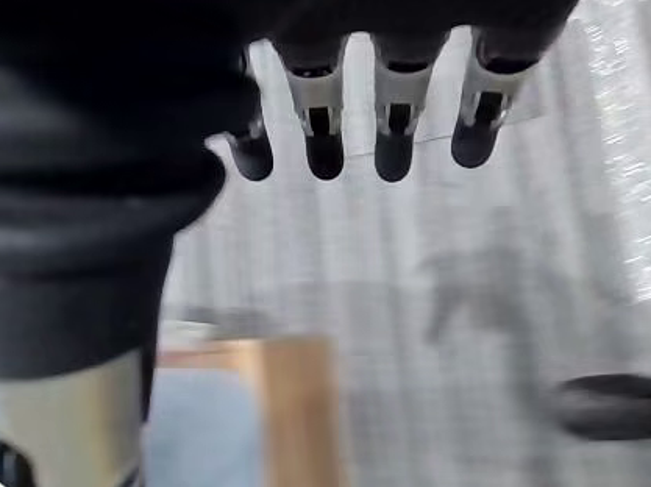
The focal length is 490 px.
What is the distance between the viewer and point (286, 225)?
0.706 metres

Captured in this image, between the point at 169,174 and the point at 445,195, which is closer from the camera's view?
the point at 169,174

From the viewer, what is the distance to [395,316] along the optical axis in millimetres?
646

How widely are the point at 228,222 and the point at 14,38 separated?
69.6 centimetres

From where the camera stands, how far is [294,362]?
0.627 m

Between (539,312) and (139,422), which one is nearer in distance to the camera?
(139,422)

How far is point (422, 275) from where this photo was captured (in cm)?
63.9

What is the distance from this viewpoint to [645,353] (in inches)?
21.49

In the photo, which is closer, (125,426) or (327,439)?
(125,426)

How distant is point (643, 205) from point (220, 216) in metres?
0.546

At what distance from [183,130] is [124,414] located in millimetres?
46

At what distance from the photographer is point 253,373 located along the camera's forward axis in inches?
20.71

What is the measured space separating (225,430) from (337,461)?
245mm

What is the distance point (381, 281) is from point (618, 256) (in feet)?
0.899

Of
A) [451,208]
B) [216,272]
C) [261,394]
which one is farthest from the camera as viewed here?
[216,272]

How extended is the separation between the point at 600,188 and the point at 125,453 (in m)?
0.613

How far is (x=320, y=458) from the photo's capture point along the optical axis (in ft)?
2.117

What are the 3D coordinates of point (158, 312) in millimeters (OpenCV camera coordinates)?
(-28, 12, 82)

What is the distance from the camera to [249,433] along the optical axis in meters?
0.508

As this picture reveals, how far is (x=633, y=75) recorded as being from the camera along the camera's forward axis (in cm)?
57.5

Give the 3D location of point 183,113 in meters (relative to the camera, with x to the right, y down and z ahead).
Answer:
(-0.019, -0.017, 0.065)

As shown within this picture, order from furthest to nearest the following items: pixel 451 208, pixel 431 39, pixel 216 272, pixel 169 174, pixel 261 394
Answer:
1. pixel 216 272
2. pixel 451 208
3. pixel 261 394
4. pixel 431 39
5. pixel 169 174

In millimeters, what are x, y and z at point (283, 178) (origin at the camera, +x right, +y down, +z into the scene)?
(-62, -94, 715)
